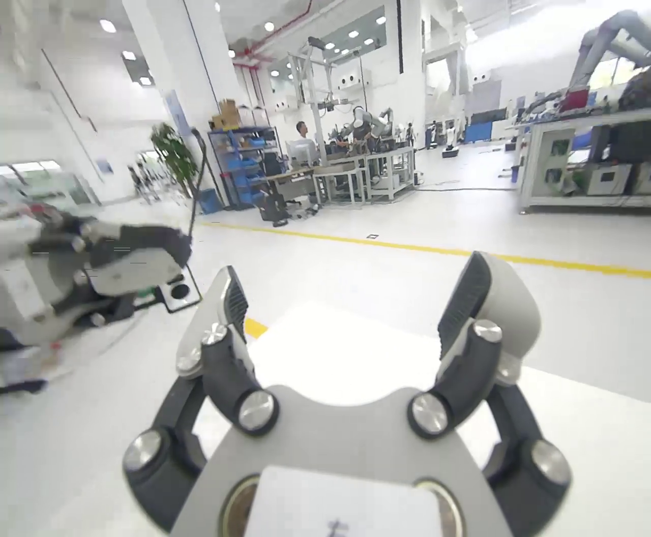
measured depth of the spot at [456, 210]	3.10 m
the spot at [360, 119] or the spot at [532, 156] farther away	the spot at [360, 119]
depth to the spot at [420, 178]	4.89 m
